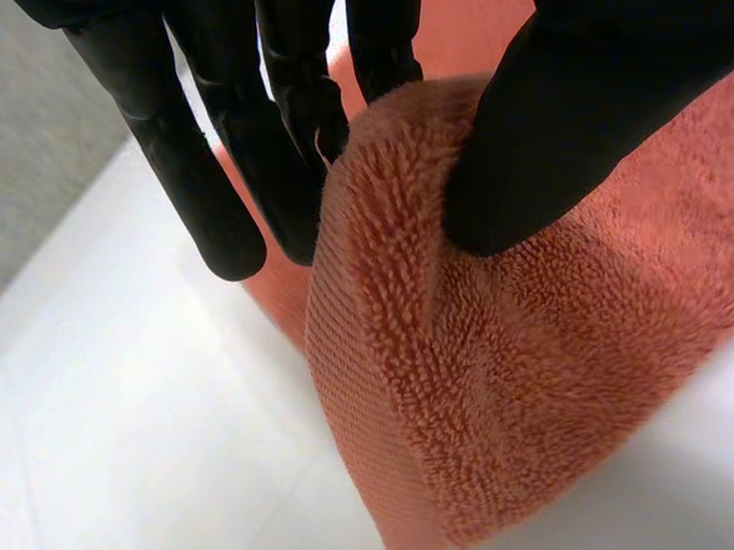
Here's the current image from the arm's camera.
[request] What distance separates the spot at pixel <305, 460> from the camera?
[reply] 201 mm.
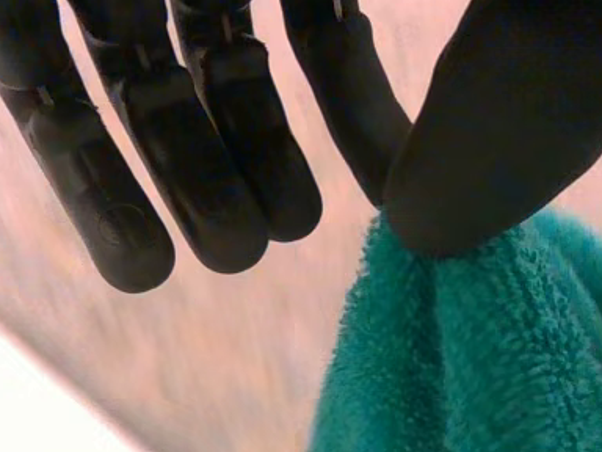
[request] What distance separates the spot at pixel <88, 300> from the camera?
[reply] 489 mm.
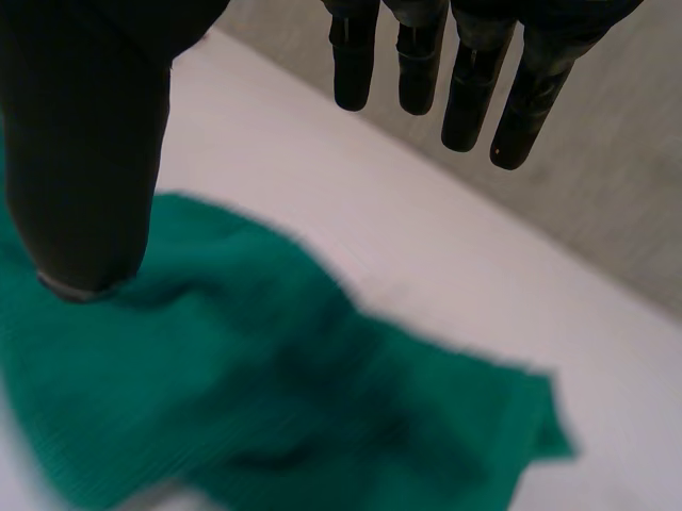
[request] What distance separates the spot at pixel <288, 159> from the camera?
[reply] 501 mm.
